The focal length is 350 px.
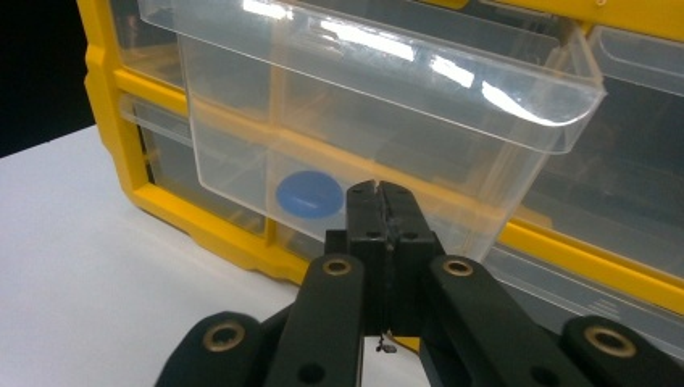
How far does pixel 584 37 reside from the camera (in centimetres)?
11.5

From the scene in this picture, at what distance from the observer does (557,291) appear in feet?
0.53

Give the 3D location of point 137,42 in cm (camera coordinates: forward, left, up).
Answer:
(21.3, 12.4, 9.2)

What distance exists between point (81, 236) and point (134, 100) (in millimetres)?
116

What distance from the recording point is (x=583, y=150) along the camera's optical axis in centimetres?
13.6

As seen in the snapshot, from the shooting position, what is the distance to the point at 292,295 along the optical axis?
251mm

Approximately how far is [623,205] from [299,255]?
182mm

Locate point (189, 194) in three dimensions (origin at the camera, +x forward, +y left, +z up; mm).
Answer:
(271, 117, -1)

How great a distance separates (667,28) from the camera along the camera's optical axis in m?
0.11

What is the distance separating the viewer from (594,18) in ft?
0.37

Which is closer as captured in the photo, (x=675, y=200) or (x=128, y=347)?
(x=675, y=200)

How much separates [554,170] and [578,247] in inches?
1.51

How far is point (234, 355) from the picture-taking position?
5.2cm

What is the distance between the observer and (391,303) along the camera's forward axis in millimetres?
82

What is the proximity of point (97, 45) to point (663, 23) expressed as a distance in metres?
0.28

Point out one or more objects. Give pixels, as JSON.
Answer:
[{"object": "blue round disc", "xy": [308, 194]}]

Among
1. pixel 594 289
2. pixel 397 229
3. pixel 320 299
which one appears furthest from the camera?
pixel 594 289

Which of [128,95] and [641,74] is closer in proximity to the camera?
[641,74]
